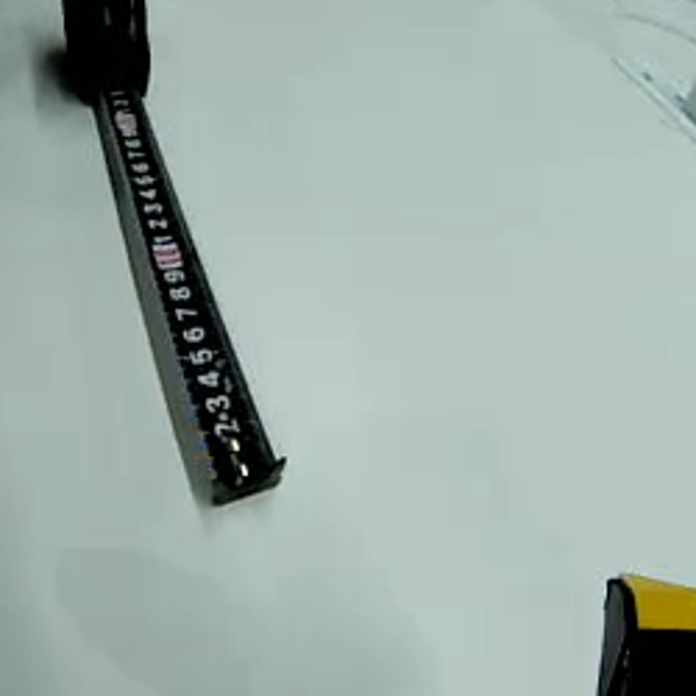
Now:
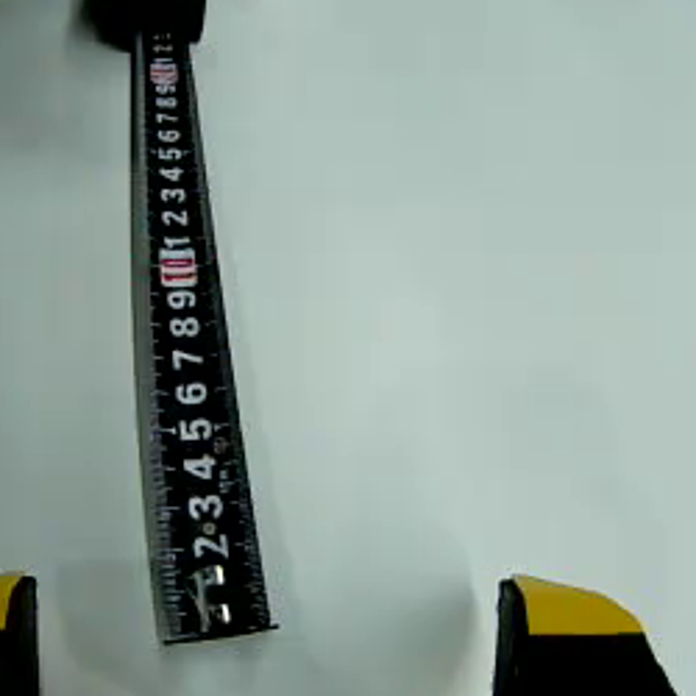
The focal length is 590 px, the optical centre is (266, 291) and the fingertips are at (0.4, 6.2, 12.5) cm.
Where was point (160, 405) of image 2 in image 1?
[190, 394]
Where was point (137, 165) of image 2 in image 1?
[123, 195]
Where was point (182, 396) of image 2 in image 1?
[204, 381]
